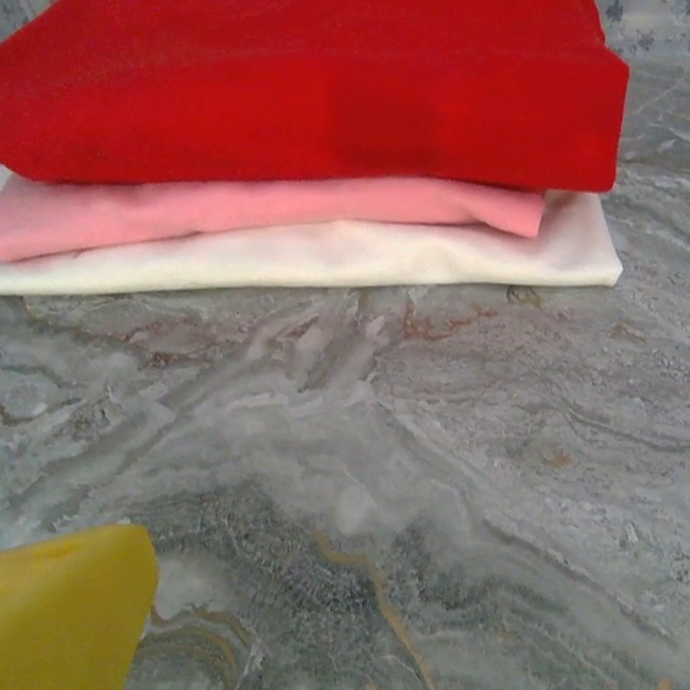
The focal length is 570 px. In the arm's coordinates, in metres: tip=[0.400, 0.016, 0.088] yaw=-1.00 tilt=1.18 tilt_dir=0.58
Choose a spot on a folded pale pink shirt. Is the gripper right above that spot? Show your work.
Folded pale pink shirt: pixel (247, 209)
Where the gripper would land: (442, 663)
Gap right in the picture ≈ -0.074 m
Gap up in the picture ≈ 0.153 m
Picture right, in the arm's axes = (cos(yaw), sin(yaw)) = (cos(-1.00), sin(-1.00)) = (0.540, -0.841)
Picture up, in the arm's axes = (-sin(yaw), cos(yaw)) = (0.841, 0.540)
Move = gap right · picture right + gap up · picture up = -0.074 · (0.540, -0.841) + 0.153 · (0.841, 0.540) = (0.089, 0.145) m
Goal = tip + move = (0.400, 0.016) + (0.089, 0.145) = (0.489, 0.161) m
Distance to move = √(0.089² + 0.145²) = 0.170 m
Lined up (within 0.02 m)? 0.170 ≥ 0.02, so no
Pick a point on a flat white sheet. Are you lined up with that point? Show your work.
Flat white sheet: pixel (319, 258)
Where the gripper would land: (442, 663)
Gap right in the picture ≈ -0.046 m
Gap up in the picture ≈ 0.143 m
Picture right, in the arm's axes = (cos(yaw), sin(yaw)) = (cos(-1.00), sin(-1.00)) = (0.540, -0.841)
Picture up, in the arm's axes = (-sin(yaw), cos(yaw)) = (0.841, 0.540)
Move = gap right · picture right + gap up · picture up = -0.046 · (0.540, -0.841) + 0.143 · (0.841, 0.540) = (0.095, 0.116) m
Goal = tip + move = (0.400, 0.016) + (0.095, 0.116) = (0.495, 0.132) m
Distance to move = √(0.095² + 0.116²) = 0.150 m
Lined up (within 0.02 m)? 0.150 ≥ 0.02, so no
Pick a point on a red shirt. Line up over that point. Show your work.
Red shirt: pixel (305, 86)
Where the gripper would land: (442, 663)
Gap right in the picture ≈ -0.044 m
Gap up in the picture ≈ 0.163 m
Picture right, in the arm's axes = (cos(yaw), sin(yaw)) = (cos(-1.00), sin(-1.00)) = (0.540, -0.841)
Picture up, in the arm's axes = (-sin(yaw), cos(yaw)) = (0.841, 0.540)
Move = gap right · picture right + gap up · picture up = -0.044 · (0.540, -0.841) + 0.163 · (0.841, 0.540) = (0.113, 0.125) m
Goal = tip + move = (0.400, 0.016) + (0.113, 0.125) = (0.513, 0.141) m
Distance to move = √(0.113² + 0.125²) = 0.169 m
Lined up to begin with (within 0.02 m)? 0.169 ≥ 0.02, so no
